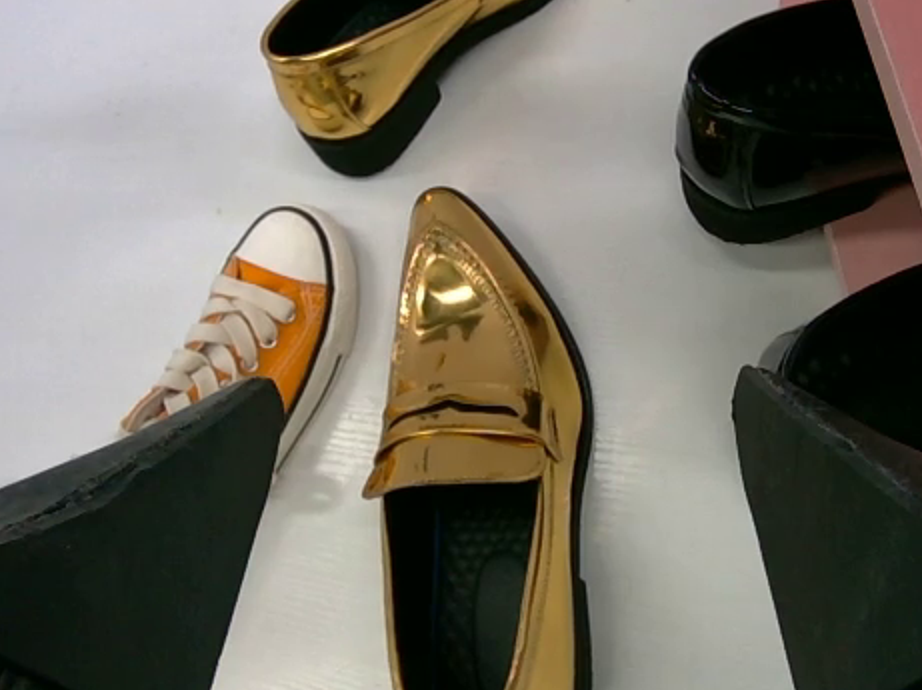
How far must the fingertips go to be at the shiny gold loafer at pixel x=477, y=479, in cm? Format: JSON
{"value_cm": 19.6}

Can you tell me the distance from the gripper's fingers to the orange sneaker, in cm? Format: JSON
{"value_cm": 31.7}

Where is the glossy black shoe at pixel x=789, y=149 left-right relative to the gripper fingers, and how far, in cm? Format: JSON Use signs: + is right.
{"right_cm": 11.7}

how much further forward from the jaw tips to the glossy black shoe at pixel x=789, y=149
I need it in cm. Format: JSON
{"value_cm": 18.3}

